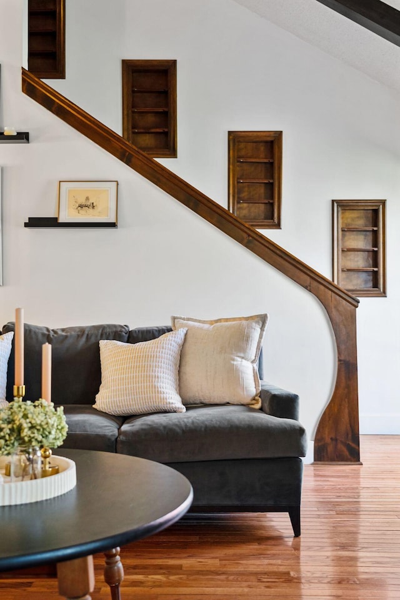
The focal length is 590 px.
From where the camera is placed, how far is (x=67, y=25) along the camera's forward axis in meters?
5.25

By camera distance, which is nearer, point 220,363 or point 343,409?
point 220,363

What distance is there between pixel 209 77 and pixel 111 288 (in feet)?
8.24

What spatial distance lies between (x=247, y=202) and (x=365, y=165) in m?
1.08

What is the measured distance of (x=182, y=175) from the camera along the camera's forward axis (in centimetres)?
523

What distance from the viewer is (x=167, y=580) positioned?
203 cm

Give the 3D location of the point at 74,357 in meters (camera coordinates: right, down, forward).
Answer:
(-0.67, 0.31, 3.14)

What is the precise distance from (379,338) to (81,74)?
3.49 metres

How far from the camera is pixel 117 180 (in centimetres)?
374

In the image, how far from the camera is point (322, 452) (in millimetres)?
3590

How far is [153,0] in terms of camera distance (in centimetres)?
525

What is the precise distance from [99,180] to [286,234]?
2.03m

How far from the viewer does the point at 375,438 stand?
15.1 ft

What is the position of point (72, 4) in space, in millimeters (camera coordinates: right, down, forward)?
(-1137, -2640, 5270)

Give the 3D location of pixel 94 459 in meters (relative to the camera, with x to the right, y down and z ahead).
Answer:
(-0.32, 0.48, 1.78)

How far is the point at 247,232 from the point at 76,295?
1146mm

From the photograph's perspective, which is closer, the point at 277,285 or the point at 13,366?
the point at 13,366

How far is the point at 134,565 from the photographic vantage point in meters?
2.15

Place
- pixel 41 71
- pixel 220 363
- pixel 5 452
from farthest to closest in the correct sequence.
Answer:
1. pixel 41 71
2. pixel 220 363
3. pixel 5 452

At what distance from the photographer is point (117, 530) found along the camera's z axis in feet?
3.81

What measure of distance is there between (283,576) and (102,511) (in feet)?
3.45

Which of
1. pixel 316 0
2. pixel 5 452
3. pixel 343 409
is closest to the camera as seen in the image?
pixel 5 452

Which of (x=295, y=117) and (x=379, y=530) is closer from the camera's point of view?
(x=379, y=530)
